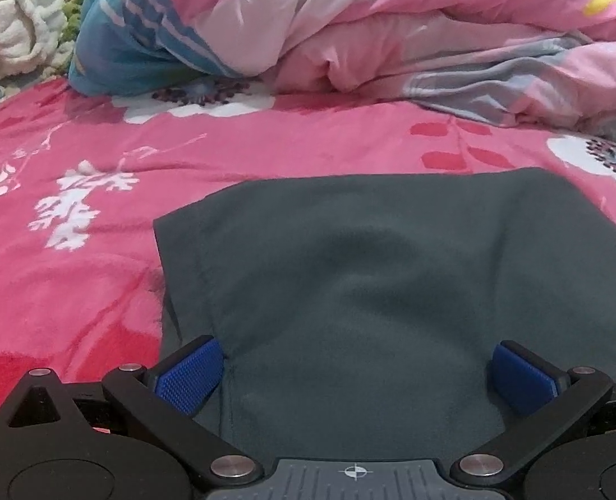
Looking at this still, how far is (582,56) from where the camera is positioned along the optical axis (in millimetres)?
426

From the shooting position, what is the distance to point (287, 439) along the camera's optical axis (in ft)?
0.37

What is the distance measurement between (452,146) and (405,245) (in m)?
0.28

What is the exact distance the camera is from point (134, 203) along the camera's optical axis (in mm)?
258

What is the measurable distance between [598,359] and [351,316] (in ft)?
0.33

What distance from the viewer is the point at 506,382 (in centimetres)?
11.2

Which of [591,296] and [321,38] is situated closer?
[591,296]

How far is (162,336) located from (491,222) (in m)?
0.15

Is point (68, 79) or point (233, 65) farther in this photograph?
point (68, 79)

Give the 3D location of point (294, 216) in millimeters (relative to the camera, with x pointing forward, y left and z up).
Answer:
(174, 6, 14)

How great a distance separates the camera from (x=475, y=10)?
1.412 feet

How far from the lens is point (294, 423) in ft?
0.39

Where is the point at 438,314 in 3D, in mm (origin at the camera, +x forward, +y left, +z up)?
(143, -46, -23)

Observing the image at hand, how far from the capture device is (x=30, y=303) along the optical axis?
0.17 m

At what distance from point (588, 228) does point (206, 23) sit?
426 millimetres

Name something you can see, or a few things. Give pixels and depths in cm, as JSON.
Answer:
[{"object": "grey cloth", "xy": [357, 269], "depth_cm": 15.5}, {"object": "crumpled pink duvet", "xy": [384, 1], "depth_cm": 41.0}, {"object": "pink bed", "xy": [47, 269], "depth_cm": 19.4}]

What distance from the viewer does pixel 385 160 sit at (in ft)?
1.15

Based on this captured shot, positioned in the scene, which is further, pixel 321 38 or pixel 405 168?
pixel 321 38
